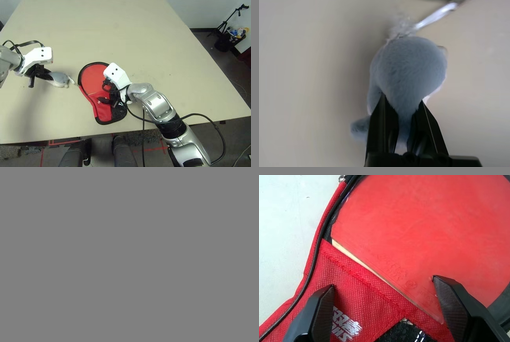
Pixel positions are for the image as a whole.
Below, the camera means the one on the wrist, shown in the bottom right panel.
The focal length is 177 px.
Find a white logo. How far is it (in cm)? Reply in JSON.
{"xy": [346, 325], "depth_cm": 14.2}
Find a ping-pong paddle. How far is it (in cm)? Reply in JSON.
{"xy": [436, 227], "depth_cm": 16.5}
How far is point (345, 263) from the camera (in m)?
0.16
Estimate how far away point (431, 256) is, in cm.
16.0
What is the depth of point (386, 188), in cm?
17.0
